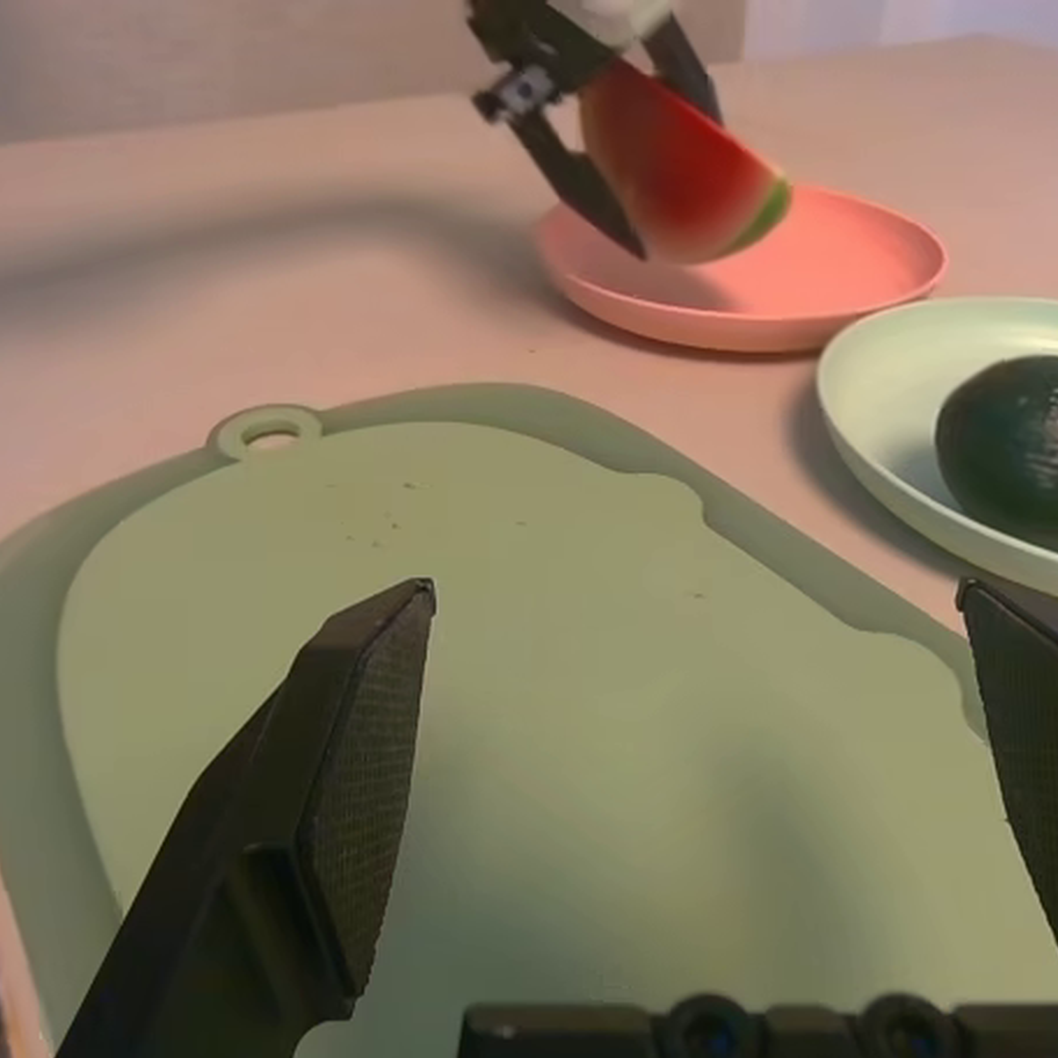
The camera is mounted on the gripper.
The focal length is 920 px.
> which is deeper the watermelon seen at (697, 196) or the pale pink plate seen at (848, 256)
pale pink plate
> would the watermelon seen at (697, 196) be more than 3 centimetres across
Yes
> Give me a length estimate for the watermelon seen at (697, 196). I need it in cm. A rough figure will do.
9
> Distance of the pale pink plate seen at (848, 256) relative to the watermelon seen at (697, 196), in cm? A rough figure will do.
12
